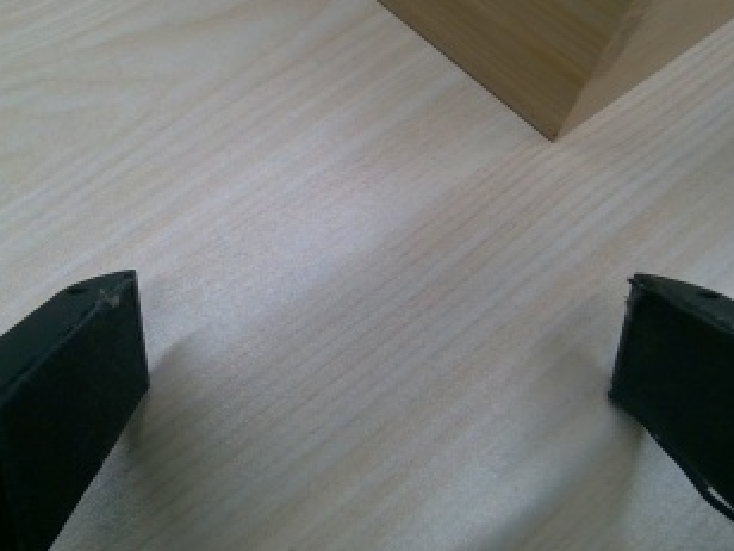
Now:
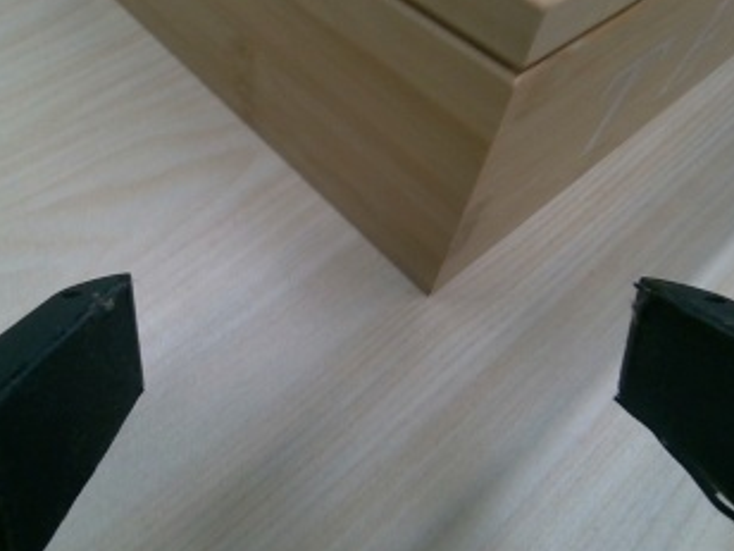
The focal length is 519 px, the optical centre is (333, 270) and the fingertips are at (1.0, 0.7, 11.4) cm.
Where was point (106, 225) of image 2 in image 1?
[167, 63]
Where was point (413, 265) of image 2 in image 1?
[535, 111]
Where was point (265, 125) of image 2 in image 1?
out of view
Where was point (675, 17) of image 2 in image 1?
out of view
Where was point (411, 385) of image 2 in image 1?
[536, 238]
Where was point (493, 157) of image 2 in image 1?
out of view
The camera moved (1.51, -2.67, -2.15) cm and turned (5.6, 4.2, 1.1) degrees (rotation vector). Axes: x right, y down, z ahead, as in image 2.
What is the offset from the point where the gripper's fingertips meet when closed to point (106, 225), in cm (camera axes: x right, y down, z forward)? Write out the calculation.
Match in image 1: (167, 63)
Lens distortion: small
With the camera's turn undone = (167, 63) rotated by (-5.6, -4.2, -1.1) degrees = (127, 119)
Disparity in y = 119 - 225 = -106 px
Pixels from centre = 119 - 270 = -151 px
Depth = (focal length × move down - pixels from centre × move ahead) / disparity = (519 × (-2.67) - (-151) × (-2.15)) / (-106) = (-1385.73 - 324.65) / (-106) = -1710.38 / (-106) = 16.1 cm
Right of the camera = (x - centre x) × depth / focal length = (106 - 333) × 16.1 / 519 = -7.0 cm
Down from the camera = (y - centre y) × depth / focal length = (225 - 270) × 16.1 / 519 = -1.4 cm
From the fingertips = (right, down, depth) - fingertips = (-7.0, -1.4, 16.1) - (1.0, 0.7, 11.4) = (-8.0, -2.1, 4.7) cm
Between the fingers? no
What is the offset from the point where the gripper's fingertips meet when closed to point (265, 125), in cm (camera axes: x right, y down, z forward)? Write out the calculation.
Match in image 1: out of view, so can't triangulate
Estimated depth ≈ 17.3 cm
Right of the camera = (x - centre x) × depth / focal length = (265 - 333) × 17.3 / 519 = -2.3 cm
Down from the camera = (y - centre y) × depth / focal length = (125 - 270) × 17.3 / 519 = -4.8 cm
From the fingertips = (right, down, depth) - fingertips = (-2.3, -4.8, 17.3) - (1.0, 0.7, 11.4) = (-3.3, -5.5, 5.9) cm
Between the fingers? no
